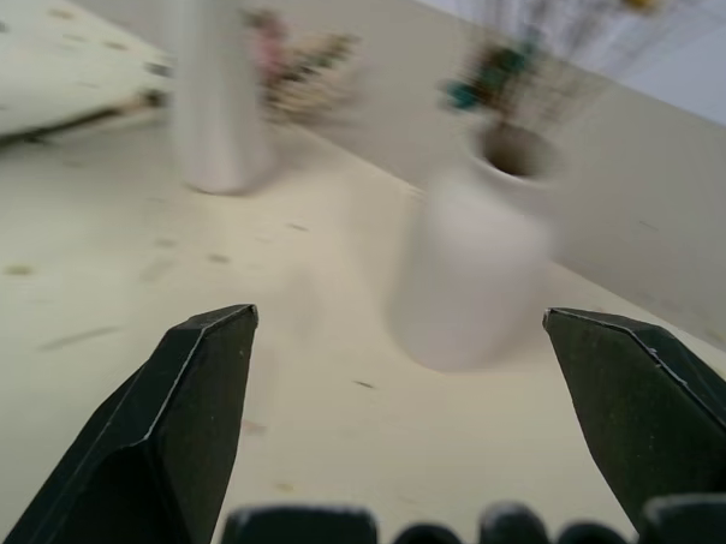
I'd like the distance from the camera to point x=611, y=400.
Approximately 8.1cm
Give the depth of point x=682, y=496 relative to the camera.
Approximately 6.5cm
Point x=201, y=333 is how far from the camera?
Approximately 7.6cm
Tell me the distance between the camera and point x=448, y=267.
Approximately 24.4cm
How far into the scene is point x=180, y=117, counting from the camera?
Approximately 33.1cm
What is the distance between the camera and point x=281, y=181?
Approximately 39.7cm
From the camera, how far is point x=689, y=378?
Approximately 6.6cm
